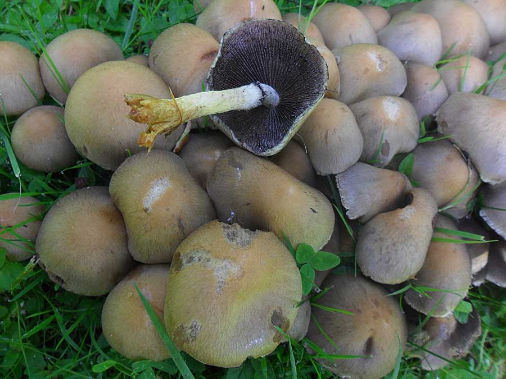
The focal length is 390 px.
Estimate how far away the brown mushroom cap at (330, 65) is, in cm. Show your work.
Endpoints: (318, 41), (336, 99)
Actual span ≈ 5.1 cm
Span in the image = √((336 - 318)² + (99 - 41)²) = 61 px
Depth = focal length · actual span / span in the image = 390 · 5.1 / 61 = 32.6 cm
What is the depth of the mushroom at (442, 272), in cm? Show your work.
Endpoints: (453, 221), (415, 310)
Actual span ≈ 5.8 cm
Span in the image = √((453 - 415)² + (310 - 221)²) = 97 px
Depth = focal length · actual span / span in the image = 390 · 5.8 / 97 = 23.3 cm
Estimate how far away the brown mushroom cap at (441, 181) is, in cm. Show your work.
Endpoints: (416, 146), (470, 200)
Actual span ≈ 6.2 cm
Span in the image = √((470 - 416)² + (200 - 146)²) = 76 px
Depth = focal length · actual span / span in the image = 390 · 6.2 / 76 = 31.8 cm
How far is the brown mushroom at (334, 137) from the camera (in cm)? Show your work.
Endpoints: (321, 100), (353, 165)
Actual span ≈ 5.3 cm
Span in the image = √((353 - 321)² + (165 - 100)²) = 72 px
Depth = focal length · actual span / span in the image = 390 · 5.3 / 72 = 28.7 cm
